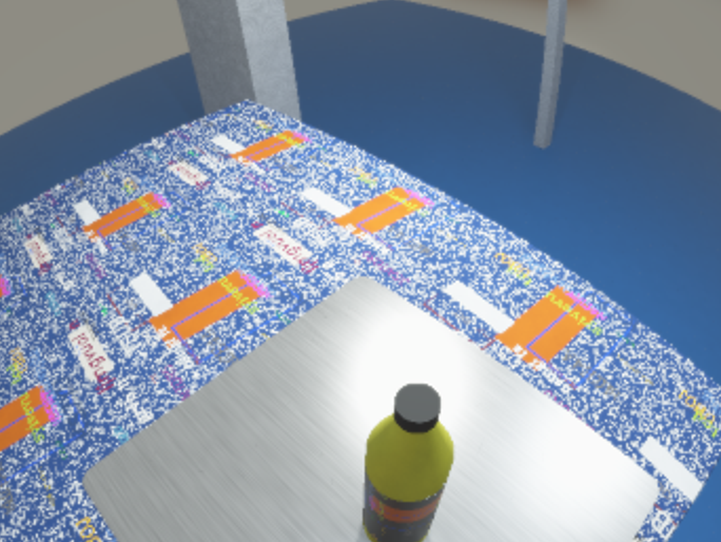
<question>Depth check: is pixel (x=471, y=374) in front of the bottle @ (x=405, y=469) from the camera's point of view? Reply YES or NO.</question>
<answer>NO.</answer>
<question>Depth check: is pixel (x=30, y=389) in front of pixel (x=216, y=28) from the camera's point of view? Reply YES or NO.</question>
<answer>YES.</answer>
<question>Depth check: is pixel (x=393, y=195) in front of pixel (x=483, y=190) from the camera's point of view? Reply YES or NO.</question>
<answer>YES.</answer>
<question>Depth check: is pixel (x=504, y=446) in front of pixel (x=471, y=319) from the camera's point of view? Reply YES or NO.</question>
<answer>YES.</answer>
